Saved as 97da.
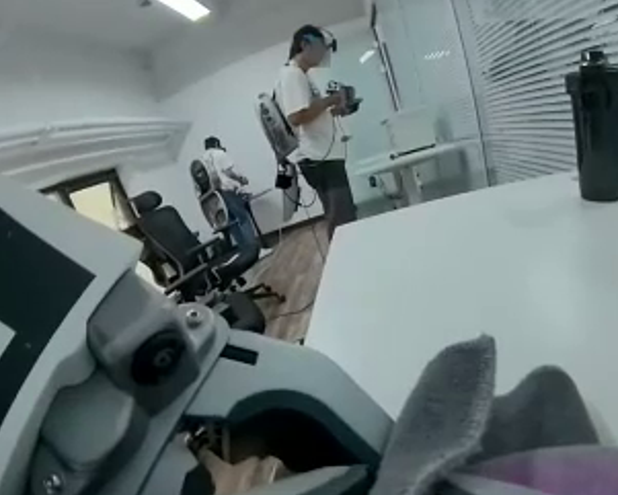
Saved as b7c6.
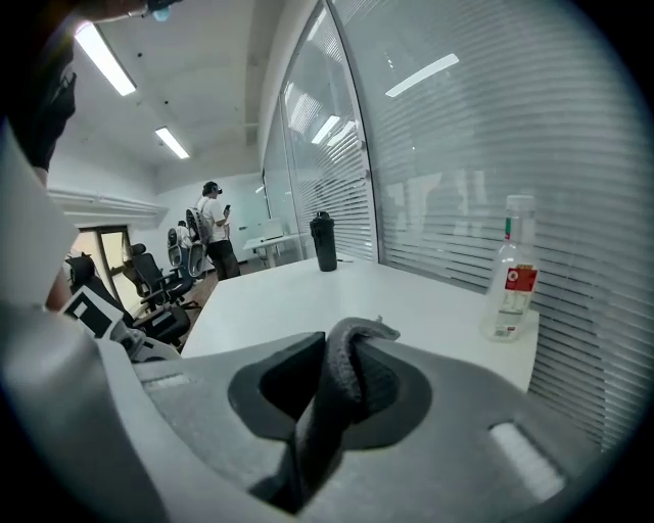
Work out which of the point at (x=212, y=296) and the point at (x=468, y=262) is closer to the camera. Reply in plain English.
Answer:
That's the point at (x=468, y=262).
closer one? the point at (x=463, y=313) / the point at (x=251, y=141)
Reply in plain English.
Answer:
That's the point at (x=463, y=313).
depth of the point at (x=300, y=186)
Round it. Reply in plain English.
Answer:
123 cm, roughly.
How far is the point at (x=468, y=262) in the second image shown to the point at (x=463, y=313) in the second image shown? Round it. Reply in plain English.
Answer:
It's about 15 cm.
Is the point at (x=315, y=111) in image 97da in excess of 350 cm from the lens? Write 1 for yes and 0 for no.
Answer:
0
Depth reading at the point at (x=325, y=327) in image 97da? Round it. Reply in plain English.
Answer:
The depth is 30 cm.
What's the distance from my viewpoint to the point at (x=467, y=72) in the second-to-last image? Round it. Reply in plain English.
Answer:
Depth: 126 cm.
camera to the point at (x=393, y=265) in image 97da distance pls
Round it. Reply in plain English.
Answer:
Estimated at 38 cm.
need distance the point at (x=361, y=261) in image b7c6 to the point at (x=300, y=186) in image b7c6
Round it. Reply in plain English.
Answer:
I'd say 94 cm.
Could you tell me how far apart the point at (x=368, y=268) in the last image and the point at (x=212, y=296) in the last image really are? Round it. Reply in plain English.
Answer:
That's roughly 58 cm.
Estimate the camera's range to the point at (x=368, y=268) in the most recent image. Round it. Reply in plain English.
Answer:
Somewhere near 54 cm.
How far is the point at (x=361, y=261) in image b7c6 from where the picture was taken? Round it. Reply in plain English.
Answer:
It's about 65 cm away.
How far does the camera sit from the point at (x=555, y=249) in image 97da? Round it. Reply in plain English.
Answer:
It's 27 cm away.
